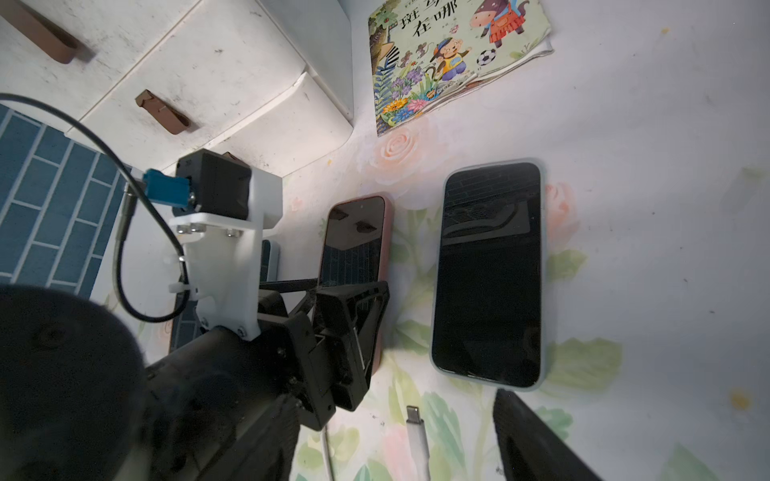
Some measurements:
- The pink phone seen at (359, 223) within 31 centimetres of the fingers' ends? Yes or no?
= yes
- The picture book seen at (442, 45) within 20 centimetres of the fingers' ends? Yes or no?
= no
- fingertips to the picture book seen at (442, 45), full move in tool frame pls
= 5.4 centimetres right, 14.0 centimetres up, 28.1 centimetres forward
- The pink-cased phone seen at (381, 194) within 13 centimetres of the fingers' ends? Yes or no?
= no
